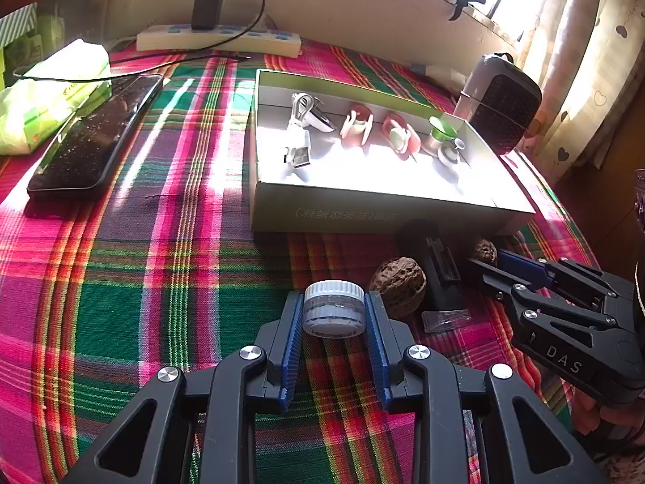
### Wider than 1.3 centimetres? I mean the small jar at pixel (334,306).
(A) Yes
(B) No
(A)

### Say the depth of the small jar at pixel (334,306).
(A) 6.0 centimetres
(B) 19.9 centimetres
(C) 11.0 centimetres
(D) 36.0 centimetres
(C)

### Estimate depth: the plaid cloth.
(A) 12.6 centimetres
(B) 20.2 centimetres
(A)

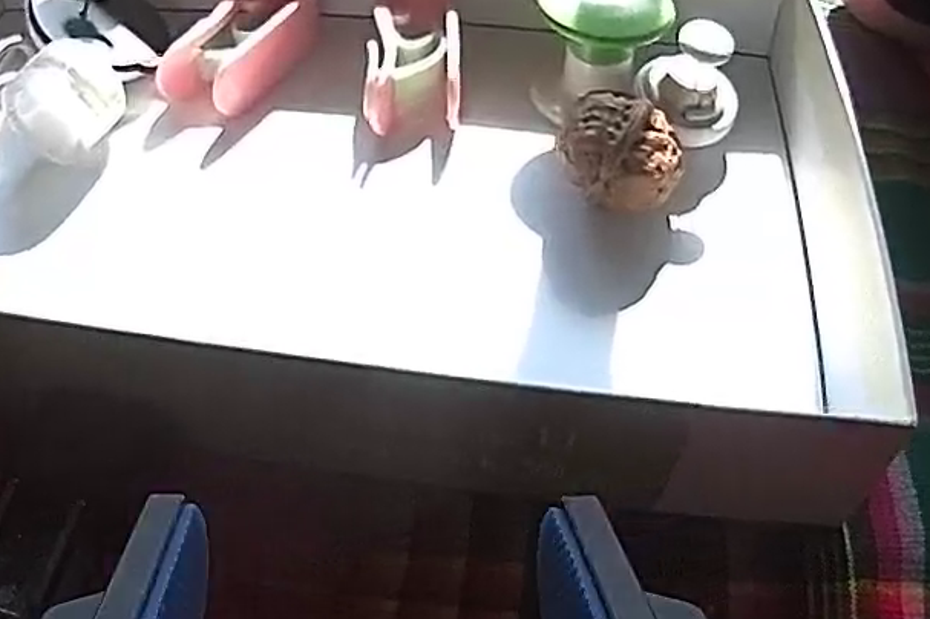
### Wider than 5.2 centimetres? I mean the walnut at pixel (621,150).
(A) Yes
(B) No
(B)

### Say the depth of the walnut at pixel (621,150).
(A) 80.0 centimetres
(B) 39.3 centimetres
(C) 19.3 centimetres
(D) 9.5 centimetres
(C)

